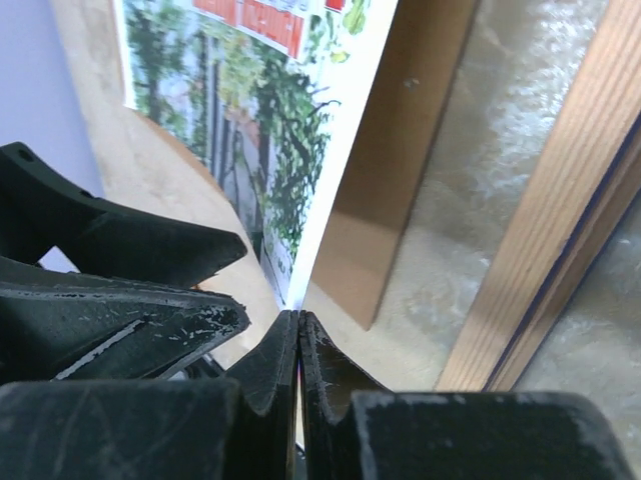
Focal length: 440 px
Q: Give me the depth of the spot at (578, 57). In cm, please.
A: 11 centimetres
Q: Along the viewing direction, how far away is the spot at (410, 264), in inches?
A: 7 inches
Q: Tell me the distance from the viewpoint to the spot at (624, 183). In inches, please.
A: 4 inches
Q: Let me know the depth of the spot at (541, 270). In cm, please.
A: 14 centimetres
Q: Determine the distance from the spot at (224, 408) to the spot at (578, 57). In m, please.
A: 0.12 metres
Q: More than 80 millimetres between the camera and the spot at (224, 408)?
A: no
